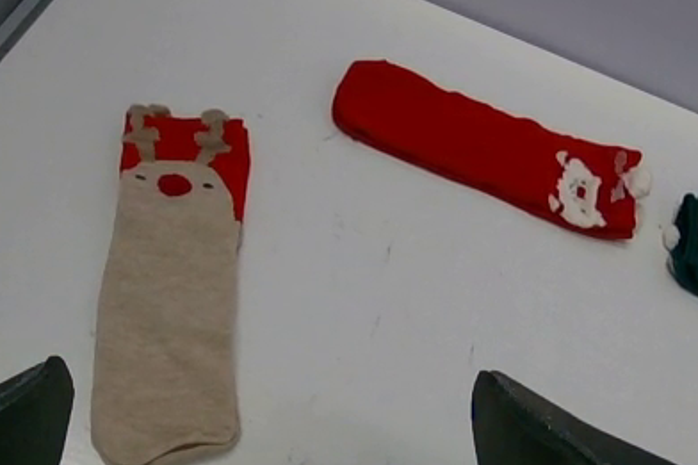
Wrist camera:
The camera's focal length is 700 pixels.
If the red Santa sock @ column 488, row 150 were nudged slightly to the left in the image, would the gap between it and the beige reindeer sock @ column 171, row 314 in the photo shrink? yes
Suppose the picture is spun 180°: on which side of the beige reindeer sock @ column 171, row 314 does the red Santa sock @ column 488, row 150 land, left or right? left
